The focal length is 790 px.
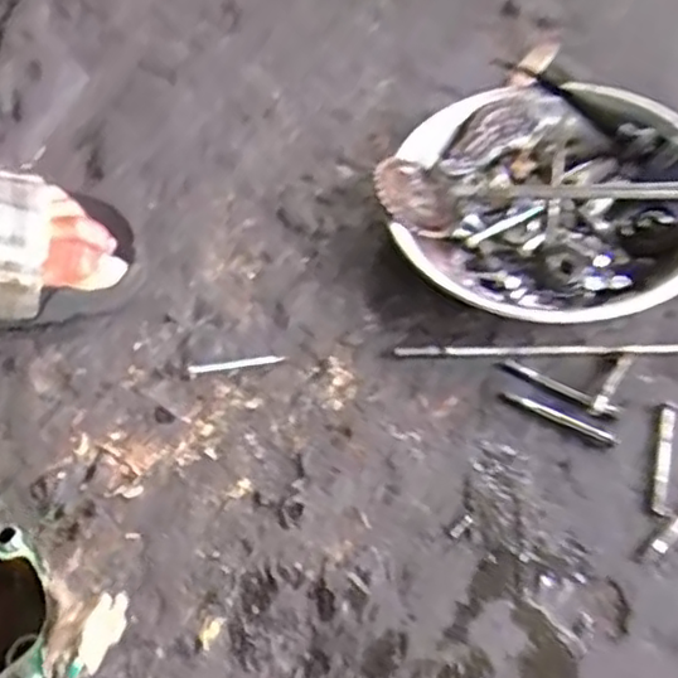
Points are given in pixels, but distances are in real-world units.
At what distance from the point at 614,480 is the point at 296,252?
25.7 centimetres

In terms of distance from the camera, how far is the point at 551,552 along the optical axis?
389 millimetres

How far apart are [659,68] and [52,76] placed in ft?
1.626

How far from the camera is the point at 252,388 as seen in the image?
18.70 inches

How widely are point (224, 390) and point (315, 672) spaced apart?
6.93 inches

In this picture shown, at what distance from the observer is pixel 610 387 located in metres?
0.435

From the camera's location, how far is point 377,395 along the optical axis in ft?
1.511

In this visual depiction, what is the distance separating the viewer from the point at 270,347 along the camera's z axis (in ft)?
1.608

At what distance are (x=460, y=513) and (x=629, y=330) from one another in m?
0.161

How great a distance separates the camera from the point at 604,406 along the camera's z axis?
16.87 inches

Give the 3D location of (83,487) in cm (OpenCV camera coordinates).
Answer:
(-14.1, 8.2, 43.9)

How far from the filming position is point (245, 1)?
2.351 ft

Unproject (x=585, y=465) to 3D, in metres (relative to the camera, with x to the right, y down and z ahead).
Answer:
(0.132, 0.068, 0.415)

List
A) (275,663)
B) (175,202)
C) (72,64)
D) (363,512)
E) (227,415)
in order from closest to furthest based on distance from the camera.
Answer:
1. (275,663)
2. (363,512)
3. (227,415)
4. (175,202)
5. (72,64)

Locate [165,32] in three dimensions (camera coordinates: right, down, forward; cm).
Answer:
(-15.2, -27.0, 70.2)

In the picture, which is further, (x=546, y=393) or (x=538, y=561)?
(x=546, y=393)

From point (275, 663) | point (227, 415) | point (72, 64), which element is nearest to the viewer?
point (275, 663)

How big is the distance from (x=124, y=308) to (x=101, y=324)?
0.064 feet

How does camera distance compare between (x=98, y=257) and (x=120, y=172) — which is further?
(x=120, y=172)

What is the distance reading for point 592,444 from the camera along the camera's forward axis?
0.421 m

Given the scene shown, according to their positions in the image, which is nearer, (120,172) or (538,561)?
(538,561)

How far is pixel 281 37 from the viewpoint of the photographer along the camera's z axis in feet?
2.227

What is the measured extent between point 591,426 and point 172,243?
0.296 meters
